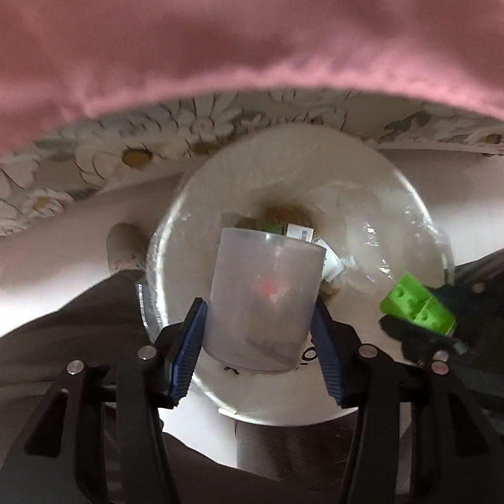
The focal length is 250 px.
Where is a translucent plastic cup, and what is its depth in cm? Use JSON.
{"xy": [263, 296], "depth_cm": 9.5}
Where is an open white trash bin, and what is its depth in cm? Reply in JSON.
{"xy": [173, 232], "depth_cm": 17.2}
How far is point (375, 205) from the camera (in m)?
0.226
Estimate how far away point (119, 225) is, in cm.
42.3
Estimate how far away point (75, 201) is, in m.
0.179
